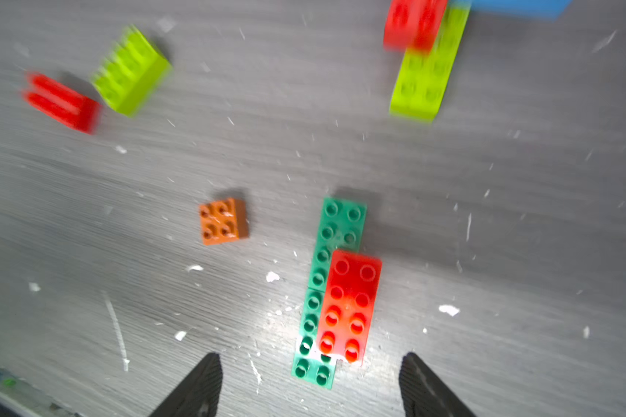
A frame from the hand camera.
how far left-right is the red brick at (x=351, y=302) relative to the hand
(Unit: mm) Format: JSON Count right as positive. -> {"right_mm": 22}
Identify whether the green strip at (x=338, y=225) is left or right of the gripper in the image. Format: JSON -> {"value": "right"}
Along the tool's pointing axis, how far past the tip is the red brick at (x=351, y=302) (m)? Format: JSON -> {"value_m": 0.057}
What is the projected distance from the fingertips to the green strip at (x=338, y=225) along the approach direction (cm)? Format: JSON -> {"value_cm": 9.6}
